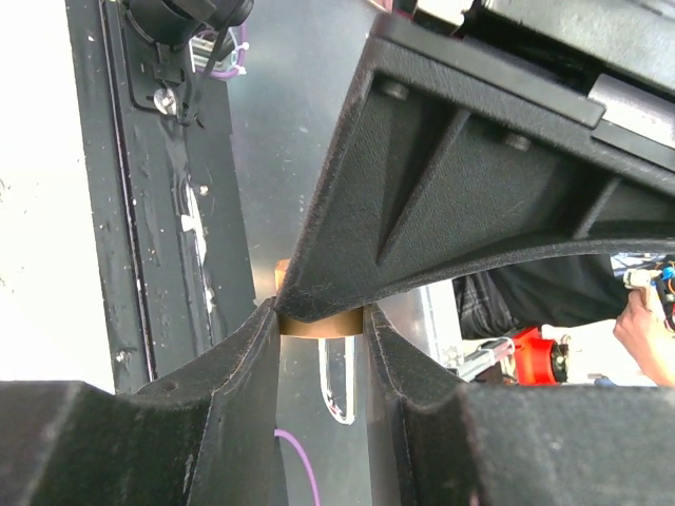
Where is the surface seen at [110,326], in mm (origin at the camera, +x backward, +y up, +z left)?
(-370, -62, 208)

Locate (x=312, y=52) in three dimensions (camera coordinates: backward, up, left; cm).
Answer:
(-62.3, 31.2, 4.2)

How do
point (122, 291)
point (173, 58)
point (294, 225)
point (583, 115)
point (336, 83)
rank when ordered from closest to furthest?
point (583, 115) < point (122, 291) < point (173, 58) < point (294, 225) < point (336, 83)

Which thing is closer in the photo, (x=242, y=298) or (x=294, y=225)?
(x=242, y=298)

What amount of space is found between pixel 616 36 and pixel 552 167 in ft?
0.096

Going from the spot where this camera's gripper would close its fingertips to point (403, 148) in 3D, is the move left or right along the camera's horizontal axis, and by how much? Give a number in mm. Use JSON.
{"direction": "right", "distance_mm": 21}

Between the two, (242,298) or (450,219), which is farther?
(242,298)

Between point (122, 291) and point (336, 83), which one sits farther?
point (336, 83)

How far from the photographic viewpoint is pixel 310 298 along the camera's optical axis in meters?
0.125

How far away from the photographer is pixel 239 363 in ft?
0.299

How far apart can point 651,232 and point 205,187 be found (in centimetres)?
42.8

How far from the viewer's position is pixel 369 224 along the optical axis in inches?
4.32

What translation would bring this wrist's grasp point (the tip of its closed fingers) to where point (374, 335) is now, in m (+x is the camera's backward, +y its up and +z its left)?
(0.040, -0.002, -0.015)

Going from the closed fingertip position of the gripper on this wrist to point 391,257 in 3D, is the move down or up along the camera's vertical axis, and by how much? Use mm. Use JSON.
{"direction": "up", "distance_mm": 19}

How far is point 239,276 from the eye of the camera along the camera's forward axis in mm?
473

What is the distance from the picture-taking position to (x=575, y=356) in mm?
966

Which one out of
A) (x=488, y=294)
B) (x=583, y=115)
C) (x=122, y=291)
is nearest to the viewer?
(x=583, y=115)

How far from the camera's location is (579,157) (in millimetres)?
87

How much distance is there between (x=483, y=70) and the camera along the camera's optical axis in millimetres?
80

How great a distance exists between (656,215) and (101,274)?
1.313 feet

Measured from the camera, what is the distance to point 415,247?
0.112 meters

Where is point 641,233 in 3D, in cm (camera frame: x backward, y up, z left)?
(-9.5, 0.6, -7.0)

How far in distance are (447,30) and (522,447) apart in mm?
73

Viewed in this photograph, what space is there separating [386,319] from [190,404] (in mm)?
72

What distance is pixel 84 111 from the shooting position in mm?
380

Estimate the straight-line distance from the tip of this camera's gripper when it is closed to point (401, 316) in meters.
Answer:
0.554

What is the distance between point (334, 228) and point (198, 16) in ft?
1.155
